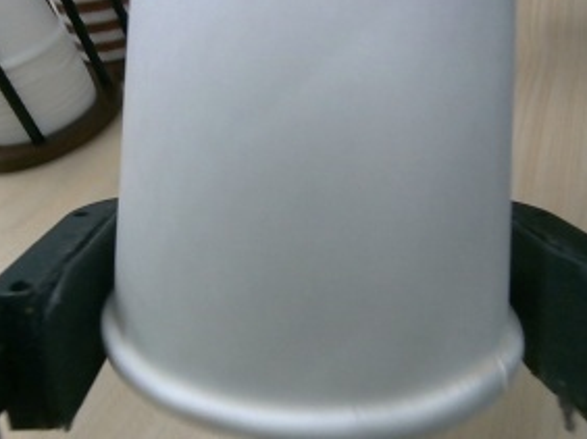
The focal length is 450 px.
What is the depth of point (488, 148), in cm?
6.1
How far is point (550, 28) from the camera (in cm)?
26.6
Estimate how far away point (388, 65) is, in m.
0.053
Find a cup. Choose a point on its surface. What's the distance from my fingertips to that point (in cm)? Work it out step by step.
Where the fingertips would meet: at (305, 219), depth: about 11.4 cm
Cup: at (315, 127), depth: about 5.3 cm
Forward = object depth - fingertip depth = 5.3 - 11.4 = -6.1 cm
Right of the fingertips: about -0.4 cm
Down from the fingertips: about -1.5 cm
Distance = sqrt(forward^2 + right^2 + down^2) = sqrt((-6.1)^2 + (-0.4)^2 + (-1.5)^2) = 6.3 cm
